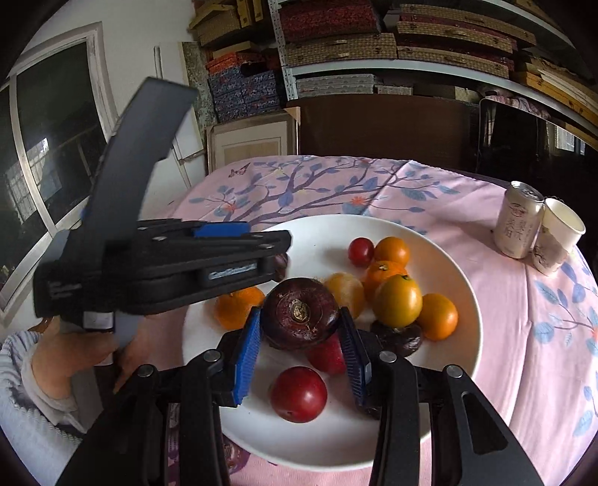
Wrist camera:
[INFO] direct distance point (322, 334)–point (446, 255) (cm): 16.4
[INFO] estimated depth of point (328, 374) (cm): 16.0
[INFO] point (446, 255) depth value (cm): 19.6
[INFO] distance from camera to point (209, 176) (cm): 57.3
